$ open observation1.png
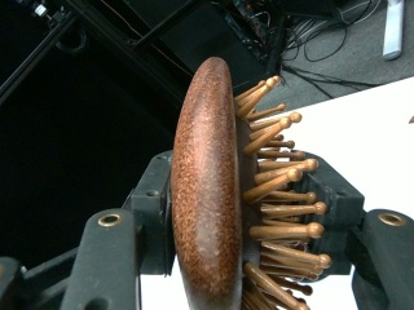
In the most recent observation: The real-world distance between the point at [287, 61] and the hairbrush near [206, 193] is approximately 189 centimetres.
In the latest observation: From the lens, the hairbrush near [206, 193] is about 6 centimetres away.
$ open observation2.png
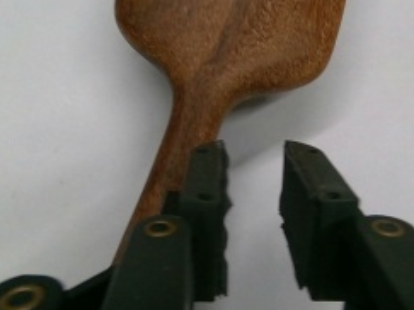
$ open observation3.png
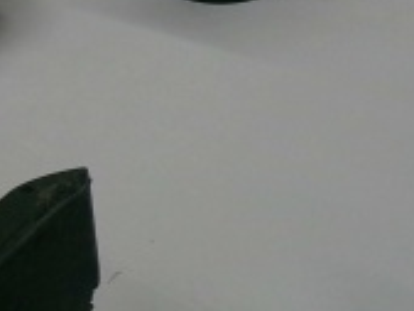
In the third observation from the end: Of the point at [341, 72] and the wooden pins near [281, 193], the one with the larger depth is the point at [341, 72].
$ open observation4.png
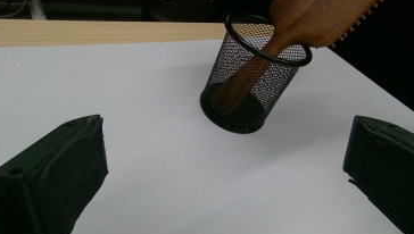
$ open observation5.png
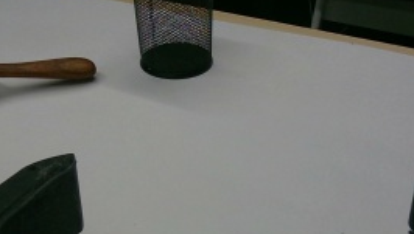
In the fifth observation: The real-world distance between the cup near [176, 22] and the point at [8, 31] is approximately 27 centimetres.
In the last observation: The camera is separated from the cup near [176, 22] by 33 centimetres.
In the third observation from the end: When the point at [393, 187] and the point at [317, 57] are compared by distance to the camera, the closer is the point at [393, 187].
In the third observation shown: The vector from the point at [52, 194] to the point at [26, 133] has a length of 19 centimetres.
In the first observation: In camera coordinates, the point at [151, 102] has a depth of 163 centimetres.
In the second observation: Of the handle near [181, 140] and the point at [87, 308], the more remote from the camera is the handle near [181, 140].
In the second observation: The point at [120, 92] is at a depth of 16 centimetres.
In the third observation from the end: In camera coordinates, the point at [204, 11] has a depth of 34 centimetres.
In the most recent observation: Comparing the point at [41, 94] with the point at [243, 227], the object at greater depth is the point at [41, 94].
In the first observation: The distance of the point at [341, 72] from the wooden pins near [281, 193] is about 153 centimetres.
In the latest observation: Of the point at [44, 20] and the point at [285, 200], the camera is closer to the point at [285, 200].
